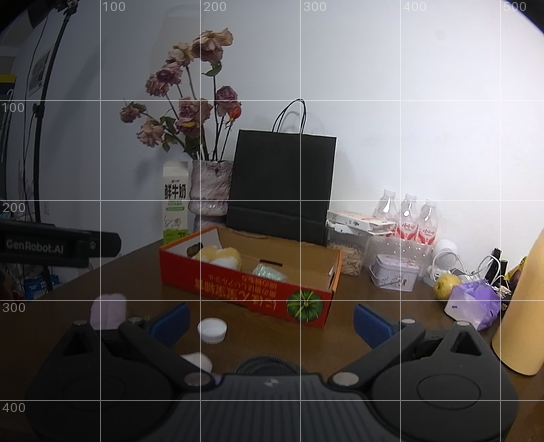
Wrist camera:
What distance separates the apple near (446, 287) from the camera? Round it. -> 47 cm
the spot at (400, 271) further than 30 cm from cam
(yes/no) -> Yes
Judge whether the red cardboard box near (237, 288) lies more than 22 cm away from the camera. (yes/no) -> Yes
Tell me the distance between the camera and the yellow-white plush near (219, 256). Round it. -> 50 cm
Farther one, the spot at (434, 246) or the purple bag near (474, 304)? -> The spot at (434, 246)
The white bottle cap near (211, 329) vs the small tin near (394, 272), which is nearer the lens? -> The white bottle cap
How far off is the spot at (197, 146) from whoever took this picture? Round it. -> 62 cm
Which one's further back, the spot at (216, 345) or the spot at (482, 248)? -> The spot at (482, 248)
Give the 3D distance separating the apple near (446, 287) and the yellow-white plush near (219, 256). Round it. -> 51 cm
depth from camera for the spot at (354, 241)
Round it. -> 59 cm
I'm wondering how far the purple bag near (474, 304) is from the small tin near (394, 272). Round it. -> 21 cm
